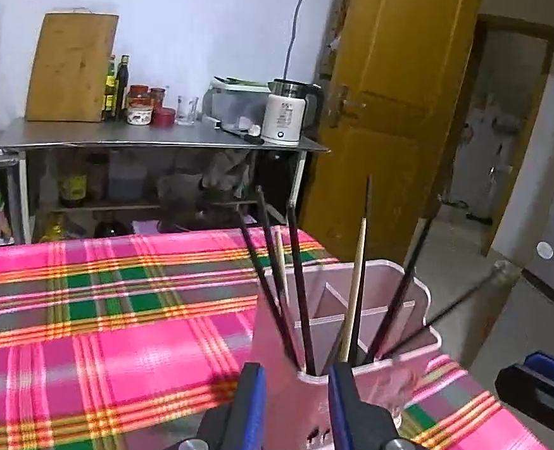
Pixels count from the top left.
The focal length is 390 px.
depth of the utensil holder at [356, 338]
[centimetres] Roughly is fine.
30 cm
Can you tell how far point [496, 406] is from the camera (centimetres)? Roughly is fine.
38 cm
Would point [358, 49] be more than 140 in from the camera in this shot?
nope
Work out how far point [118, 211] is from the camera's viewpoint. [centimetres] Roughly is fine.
153 cm
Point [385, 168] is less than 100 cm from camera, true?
nope
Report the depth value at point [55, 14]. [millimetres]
1178 mm
